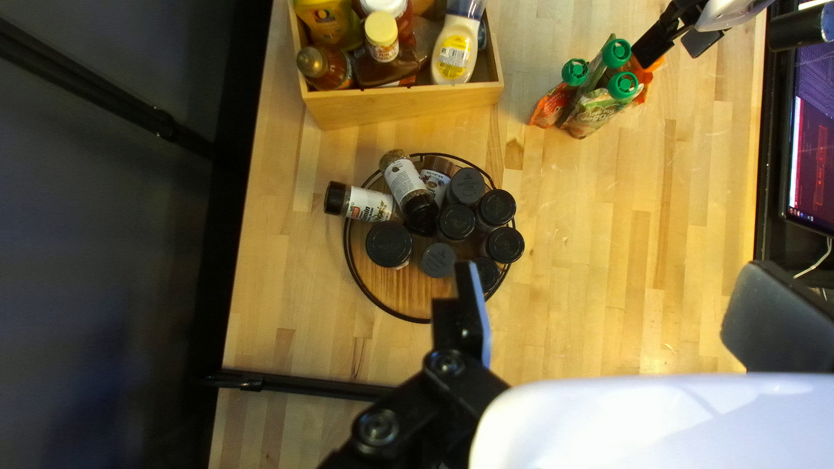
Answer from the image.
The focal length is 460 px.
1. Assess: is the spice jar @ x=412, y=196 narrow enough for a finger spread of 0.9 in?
no
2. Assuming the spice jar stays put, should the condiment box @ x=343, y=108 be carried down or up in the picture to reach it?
down
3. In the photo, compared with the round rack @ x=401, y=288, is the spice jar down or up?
up
